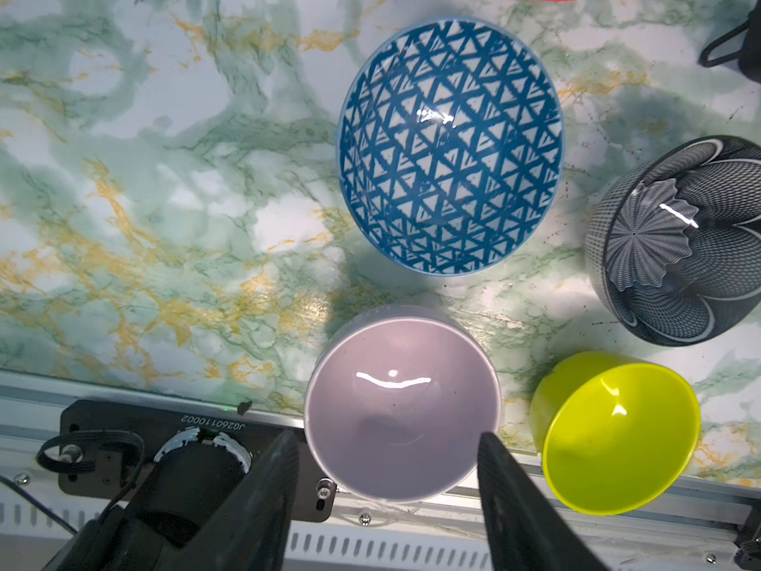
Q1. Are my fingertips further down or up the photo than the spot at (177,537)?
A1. In the photo, the fingertips appear further up.

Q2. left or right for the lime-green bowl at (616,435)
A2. The answer is right.

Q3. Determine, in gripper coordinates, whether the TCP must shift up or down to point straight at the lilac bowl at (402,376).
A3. In the gripper frame, pointing straight at the lilac bowl at (402,376) requires the gripper to move down.

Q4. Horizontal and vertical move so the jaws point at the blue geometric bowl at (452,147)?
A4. 46 millimetres right and 60 millimetres up should do it.

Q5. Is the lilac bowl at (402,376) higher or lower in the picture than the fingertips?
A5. In the picture, the lilac bowl at (402,376) appears higher than the fingertips.

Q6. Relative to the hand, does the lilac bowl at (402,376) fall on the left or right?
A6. Right!

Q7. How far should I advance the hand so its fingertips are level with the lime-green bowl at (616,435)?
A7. Close to 113 millimetres.

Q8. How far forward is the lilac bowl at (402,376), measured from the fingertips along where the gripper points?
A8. 125 millimetres more.

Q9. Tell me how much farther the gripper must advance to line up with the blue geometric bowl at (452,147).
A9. 155 millimetres or so.

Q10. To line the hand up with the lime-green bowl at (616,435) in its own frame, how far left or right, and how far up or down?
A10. The sideways and vertical offset from the gripper's axis to the lime-green bowl at (616,435) is 192 millimetres right and 144 millimetres down.

